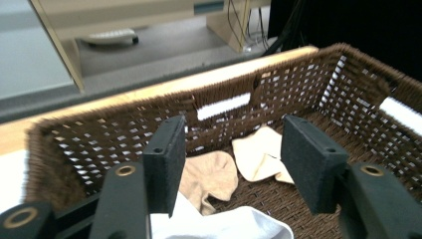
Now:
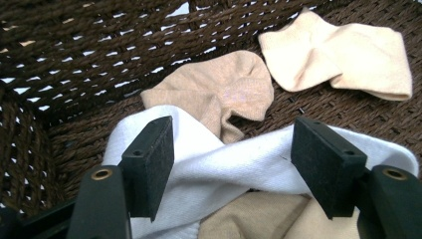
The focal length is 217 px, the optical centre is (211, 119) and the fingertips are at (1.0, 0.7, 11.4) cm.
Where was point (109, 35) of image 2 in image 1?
[138, 135]
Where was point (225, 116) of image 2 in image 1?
[204, 196]
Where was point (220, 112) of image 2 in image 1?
[201, 193]
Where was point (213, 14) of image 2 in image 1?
[202, 132]
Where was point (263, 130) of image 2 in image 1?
[229, 207]
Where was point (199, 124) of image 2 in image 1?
[188, 202]
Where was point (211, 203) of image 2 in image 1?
out of view
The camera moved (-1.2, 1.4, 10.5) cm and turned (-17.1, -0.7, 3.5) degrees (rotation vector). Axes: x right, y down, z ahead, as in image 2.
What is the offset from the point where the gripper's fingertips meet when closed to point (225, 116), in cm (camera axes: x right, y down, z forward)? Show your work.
In image 1: (204, 196)
Lens distortion: small
Corrected for the turn = (204, 196) rotated by (17.1, 0.7, -3.5) degrees = (210, 128)
Parallax in x = 210 - 225 = -15 px
Pixels from centre = 210 - 211 = -1 px
Depth = (focal length * move right - pixels from centre * move ahead) / parallax = (217 * (-1.2) - (-1) * 10.5) / (-15) = (-260.4 - (-10.5)) / (-15) = -249.9 / (-15) = 16.7 cm
Right of the camera = (x - centre x) * depth / focal length = (225 - 211) * 16.7 / 217 = 1.1 cm
Down from the camera = (y - centre y) * depth / focal length = (116 - 119) * 16.7 / 217 = -0.2 cm
Offset = (right, down, depth) - fingertips = (1.1, -0.2, 16.7) - (1.0, 0.7, 11.4) = (0.1, -0.9, 5.3) cm
Between the fingers? no
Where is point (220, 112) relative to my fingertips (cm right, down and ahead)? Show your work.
In image 1: (201, 193)
Lens distortion: small
Corrected for the turn = (201, 193) rotated by (17.1, 0.7, -3.5) degrees = (207, 126)
Parallax in y = 126 - 112 = 14 px
Pixels from centre = 126 - 119 = 7 px
Depth = (focal length * move down - pixels from centre * move ahead) / parallax = (217 * 1.4 - 7 * 10.5) / 14 = (303.8 - 73.5) / 14 = 230.3 / 14 = 16.4 cm
Right of the camera = (x - centre x) * depth / focal length = (220 - 211) * 16.4 / 217 = 0.7 cm
Down from the camera = (y - centre y) * depth / focal length = (112 - 119) * 16.4 / 217 = -0.5 cm
Offset = (right, down, depth) - fingertips = (0.7, -0.5, 16.4) - (1.0, 0.7, 11.4) = (-0.3, -1.2, 5.0) cm
Between the fingers? no
